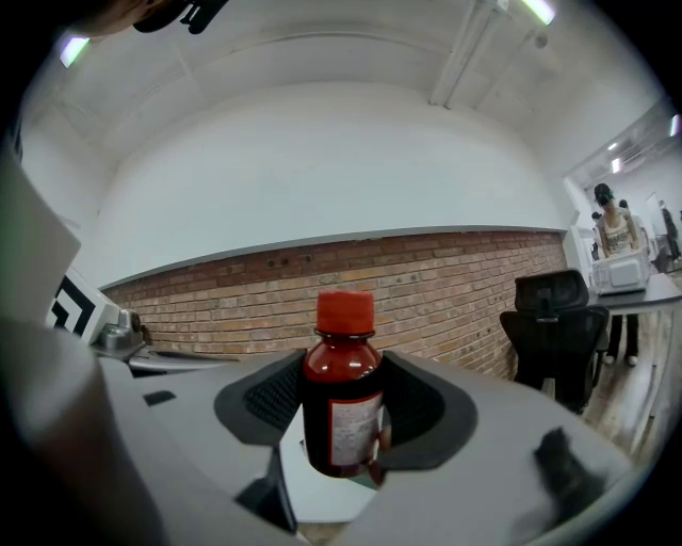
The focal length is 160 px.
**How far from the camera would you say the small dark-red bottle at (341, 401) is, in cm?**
roughly 7.7 cm

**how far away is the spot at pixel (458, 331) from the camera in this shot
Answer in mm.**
roughly 788 mm

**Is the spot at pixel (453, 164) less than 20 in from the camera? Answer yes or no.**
no

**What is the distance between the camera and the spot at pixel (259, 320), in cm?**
roughly 73.4 cm

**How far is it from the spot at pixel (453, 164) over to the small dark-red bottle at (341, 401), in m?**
roughly 1.330 m

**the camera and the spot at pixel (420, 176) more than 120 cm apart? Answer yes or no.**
no

